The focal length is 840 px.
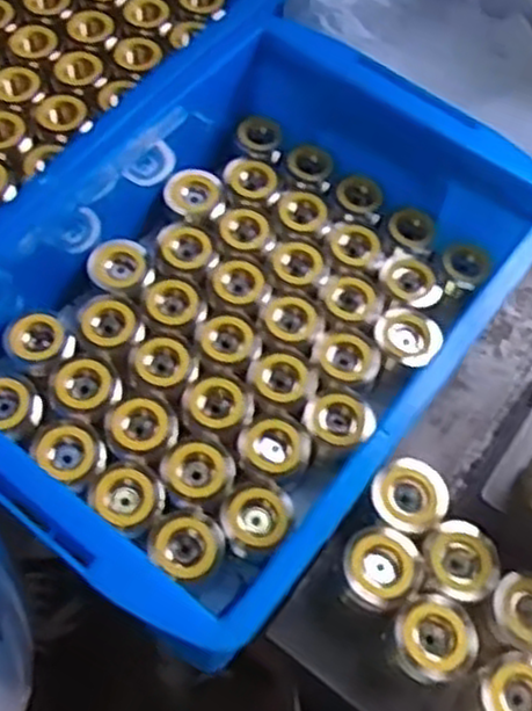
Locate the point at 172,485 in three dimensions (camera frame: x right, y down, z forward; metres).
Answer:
(-0.052, 0.072, 0.471)

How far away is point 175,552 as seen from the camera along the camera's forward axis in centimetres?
45.3

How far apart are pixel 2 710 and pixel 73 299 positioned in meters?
0.246

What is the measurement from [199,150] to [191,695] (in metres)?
0.518

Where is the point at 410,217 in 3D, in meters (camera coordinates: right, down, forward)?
(0.098, -0.094, 0.575)

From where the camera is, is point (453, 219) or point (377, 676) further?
point (453, 219)

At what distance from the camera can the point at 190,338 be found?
0.517 meters

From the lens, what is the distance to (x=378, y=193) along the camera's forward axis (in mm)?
579

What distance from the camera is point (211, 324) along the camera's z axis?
1.716ft

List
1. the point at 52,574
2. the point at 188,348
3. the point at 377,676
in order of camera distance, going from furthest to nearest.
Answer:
the point at 52,574 > the point at 188,348 > the point at 377,676

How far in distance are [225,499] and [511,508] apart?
0.153 m

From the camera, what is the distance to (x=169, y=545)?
456mm

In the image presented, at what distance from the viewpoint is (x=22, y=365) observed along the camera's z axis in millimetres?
497

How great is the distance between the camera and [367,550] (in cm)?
45.4

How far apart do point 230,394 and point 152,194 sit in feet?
0.518

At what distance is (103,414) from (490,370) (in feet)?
0.801

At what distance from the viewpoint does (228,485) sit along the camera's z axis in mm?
479

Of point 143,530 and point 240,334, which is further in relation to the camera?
point 240,334

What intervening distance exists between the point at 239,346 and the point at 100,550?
175mm

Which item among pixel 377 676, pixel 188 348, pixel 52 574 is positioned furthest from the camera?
pixel 52 574

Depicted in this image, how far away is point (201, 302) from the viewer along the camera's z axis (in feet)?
1.734

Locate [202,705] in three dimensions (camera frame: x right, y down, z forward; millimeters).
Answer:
(-61, 329, 806)

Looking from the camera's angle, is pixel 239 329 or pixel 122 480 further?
pixel 239 329
